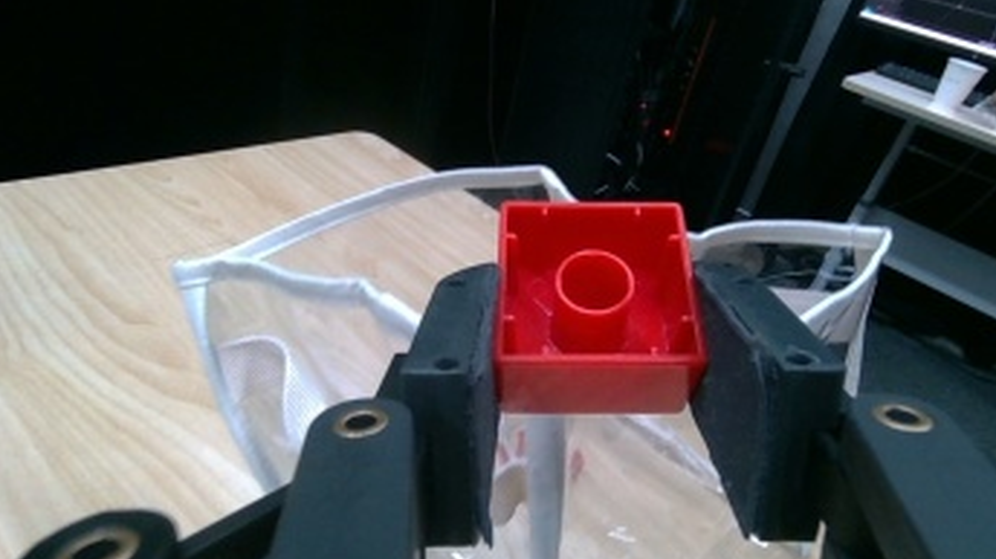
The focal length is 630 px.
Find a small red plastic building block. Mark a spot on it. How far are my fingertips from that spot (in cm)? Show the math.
Where the fingertips would meet: at (593, 306), depth ≈ 11.2 cm
Small red plastic building block: at (597, 331), depth ≈ 9.5 cm
Ahead = object depth - fingertip depth = 9.5 - 11.2 = -1.7 cm
Right of the fingertips ≈ -0.1 cm
Down from the fingertips ≈ 0.3 cm
Straight-line distance = sqrt(ahead^2 + right^2 + down^2) = sqrt((-1.7)^2 + (-0.1)^2 + 0.3^2) = 1.7 cm
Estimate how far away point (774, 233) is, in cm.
29.8
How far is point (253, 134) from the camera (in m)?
1.491
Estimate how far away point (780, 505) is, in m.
0.076
